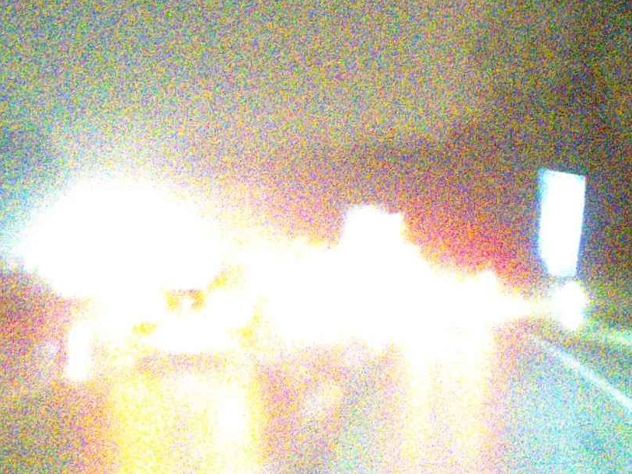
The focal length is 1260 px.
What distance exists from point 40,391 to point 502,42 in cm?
2113

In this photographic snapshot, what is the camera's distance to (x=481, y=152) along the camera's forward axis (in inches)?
1289

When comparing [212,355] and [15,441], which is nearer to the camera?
[15,441]

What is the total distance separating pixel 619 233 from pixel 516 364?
13.9 feet

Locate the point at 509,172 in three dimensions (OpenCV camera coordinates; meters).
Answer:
(5.05, -1.62, 32.68)

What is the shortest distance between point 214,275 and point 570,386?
17.7 meters

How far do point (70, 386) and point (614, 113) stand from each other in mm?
20991

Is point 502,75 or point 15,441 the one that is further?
point 502,75

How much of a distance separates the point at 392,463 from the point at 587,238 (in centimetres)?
2389

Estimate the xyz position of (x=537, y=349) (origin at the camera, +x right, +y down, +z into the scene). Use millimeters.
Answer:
(5792, 2806, 32513)

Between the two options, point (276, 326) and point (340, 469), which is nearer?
point (340, 469)

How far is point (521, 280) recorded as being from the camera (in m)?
32.6

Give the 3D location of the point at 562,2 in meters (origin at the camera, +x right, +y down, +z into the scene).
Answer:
(6.32, -5.77, 31.97)

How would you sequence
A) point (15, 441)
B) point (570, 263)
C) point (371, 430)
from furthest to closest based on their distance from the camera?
point (570, 263) > point (371, 430) > point (15, 441)

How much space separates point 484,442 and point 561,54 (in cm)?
2327

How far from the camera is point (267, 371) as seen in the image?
16.8 metres

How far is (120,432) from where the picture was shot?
1098 centimetres

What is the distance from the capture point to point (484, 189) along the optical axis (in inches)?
1292

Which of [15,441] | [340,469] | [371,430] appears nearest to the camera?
[340,469]

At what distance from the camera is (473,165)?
32.8 m

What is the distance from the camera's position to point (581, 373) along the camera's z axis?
3225 centimetres

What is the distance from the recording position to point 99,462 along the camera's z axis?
369 inches

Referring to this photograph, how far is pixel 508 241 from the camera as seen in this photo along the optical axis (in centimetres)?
3268
